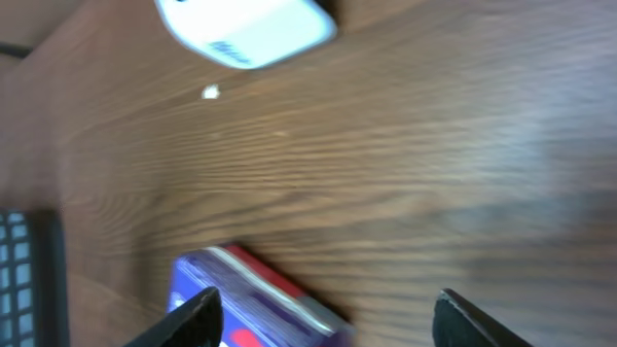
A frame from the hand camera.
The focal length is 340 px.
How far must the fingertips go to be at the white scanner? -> About 165 mm.
